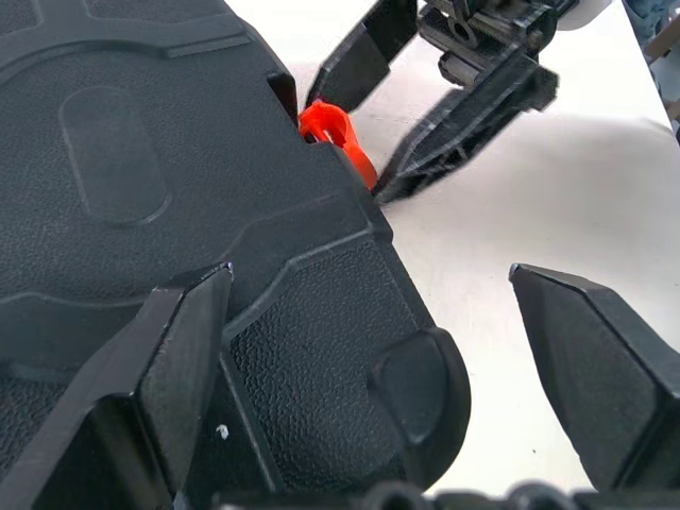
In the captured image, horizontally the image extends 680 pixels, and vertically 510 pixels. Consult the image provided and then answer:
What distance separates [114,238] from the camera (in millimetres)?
109

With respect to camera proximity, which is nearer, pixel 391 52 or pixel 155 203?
pixel 155 203

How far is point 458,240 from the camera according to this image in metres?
0.191

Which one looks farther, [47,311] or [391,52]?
[391,52]

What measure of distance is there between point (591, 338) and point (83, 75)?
15.8 cm

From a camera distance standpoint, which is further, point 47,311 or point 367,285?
point 367,285

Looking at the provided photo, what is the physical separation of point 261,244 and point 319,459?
0.189 ft

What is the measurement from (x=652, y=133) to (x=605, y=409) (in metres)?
0.253

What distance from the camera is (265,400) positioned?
10.2 cm

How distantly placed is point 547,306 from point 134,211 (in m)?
0.106

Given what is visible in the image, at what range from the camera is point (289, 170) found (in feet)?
0.431

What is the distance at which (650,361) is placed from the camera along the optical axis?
63mm

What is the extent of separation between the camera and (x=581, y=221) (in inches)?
8.16

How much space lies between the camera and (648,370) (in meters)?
0.062

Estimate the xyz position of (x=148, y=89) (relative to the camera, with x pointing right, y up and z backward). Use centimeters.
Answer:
(-6.3, 5.5, -13.5)

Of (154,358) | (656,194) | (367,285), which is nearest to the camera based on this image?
(154,358)

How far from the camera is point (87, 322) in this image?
0.097m

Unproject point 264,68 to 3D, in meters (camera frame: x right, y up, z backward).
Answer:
(-0.028, 0.069, -0.151)

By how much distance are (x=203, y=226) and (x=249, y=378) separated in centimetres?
4.4

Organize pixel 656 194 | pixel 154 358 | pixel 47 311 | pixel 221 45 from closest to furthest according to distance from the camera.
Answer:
pixel 154 358 < pixel 47 311 < pixel 221 45 < pixel 656 194

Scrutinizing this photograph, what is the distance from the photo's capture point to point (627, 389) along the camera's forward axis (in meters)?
0.065

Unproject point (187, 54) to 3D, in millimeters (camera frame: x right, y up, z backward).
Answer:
(-54, 72, -146)

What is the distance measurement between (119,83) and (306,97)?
0.094m
